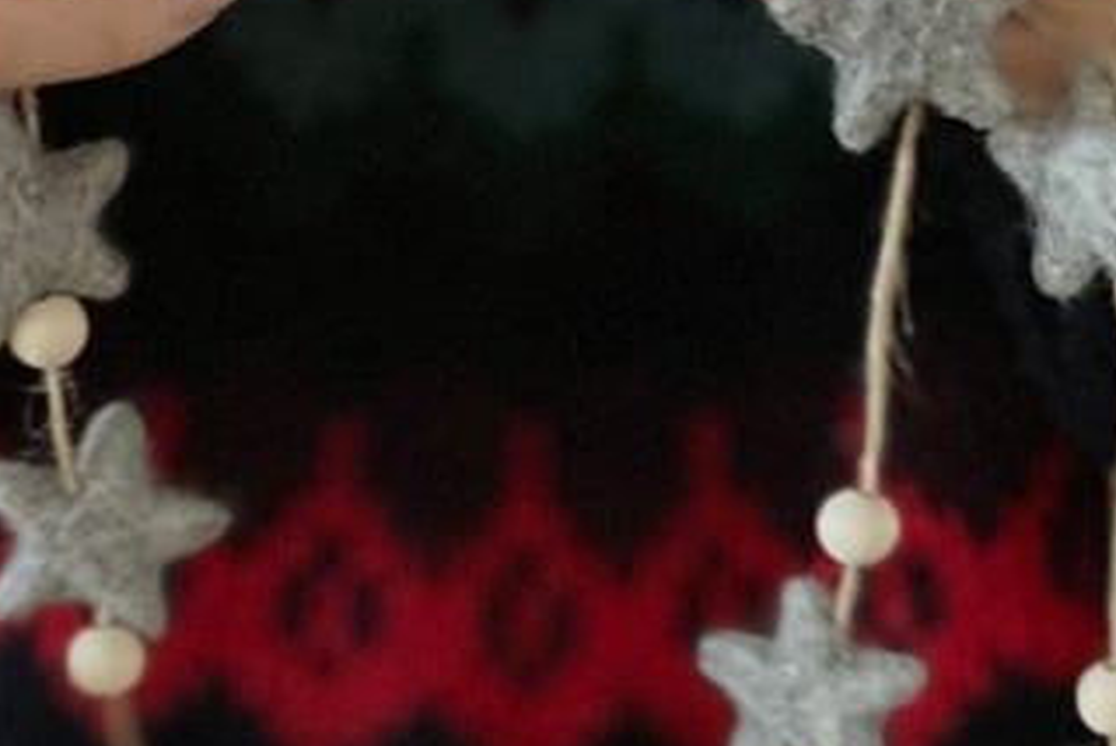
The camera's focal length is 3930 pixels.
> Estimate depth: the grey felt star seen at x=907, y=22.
61.2 cm
